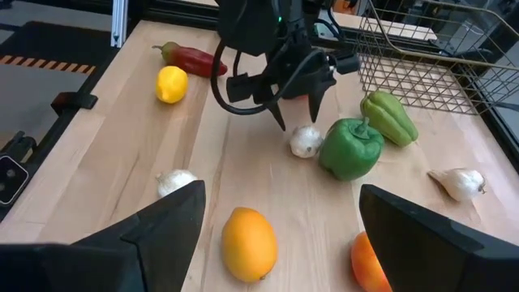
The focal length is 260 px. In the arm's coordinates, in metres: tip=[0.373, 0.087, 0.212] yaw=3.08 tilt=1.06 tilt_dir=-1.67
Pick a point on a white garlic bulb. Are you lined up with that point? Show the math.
White garlic bulb: pixel (173, 179)
Spot straight below the gripper: below the image
Offset right in the image ≈ -0.100 m
Offset up in the image ≈ 0.109 m
Image right, in the arm's axes = (cos(yaw), sin(yaw)) = (cos(3.08), sin(3.08)) = (-0.998, 0.062)
Image up, in the arm's axes = (-sin(yaw), cos(yaw)) = (-0.062, -0.998)
Move = offset right · image right + offset up · image up = -0.100 · (-0.998, 0.062) + 0.109 · (-0.062, -0.998) = (0.093, -0.115) m
Target = tip + move = (0.373, 0.087) + (0.093, -0.115) = (0.466, -0.028) m
Distance to move = √(0.093² + (-0.115)²) = 0.148 m
Lined up (within 0.02 m)? 0.148 ≥ 0.02, so no
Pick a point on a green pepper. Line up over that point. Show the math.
Green pepper: pixel (352, 145)
Spot straight below the gripper: below the image
Offset right in the image ≈ 0.114 m
Offset up in the image ≈ 0.157 m
Image right, in the arm's axes = (cos(yaw), sin(yaw)) = (cos(3.08), sin(3.08)) = (-0.998, 0.062)
Image up, in the arm's axes = (-sin(yaw), cos(yaw)) = (-0.062, -0.998)
Move = offset right · image right + offset up · image up = 0.114 · (-0.998, 0.062) + 0.157 · (-0.062, -0.998) = (-0.124, -0.150) m
Target = tip + move = (0.373, 0.087) + (-0.124, -0.150) = (0.249, -0.063) m
Distance to move = √((-0.124)² + (-0.150)²) = 0.195 m
Lined up before moving (within 0.02 m)? 0.195 ≥ 0.02, so no
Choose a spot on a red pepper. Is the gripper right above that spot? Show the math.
Red pepper: pixel (190, 59)
Spot straight below the gripper: below the image
Offset right in the image ≈ -0.127 m
Offset up in the image ≈ 0.362 m
Image right, in the arm's axes = (cos(yaw), sin(yaw)) = (cos(3.08), sin(3.08)) = (-0.998, 0.062)
Image up, in the arm's axes = (-sin(yaw), cos(yaw)) = (-0.062, -0.998)
Move = offset right · image right + offset up · image up = -0.127 · (-0.998, 0.062) + 0.362 · (-0.062, -0.998) = (0.104, -0.369) m
Target = tip + move = (0.373, 0.087) + (0.104, -0.369) = (0.477, -0.282) m
Distance to move = √(0.104² + (-0.369)²) = 0.383 m
Lined up (within 0.02 m)? 0.383 ≥ 0.02, so no
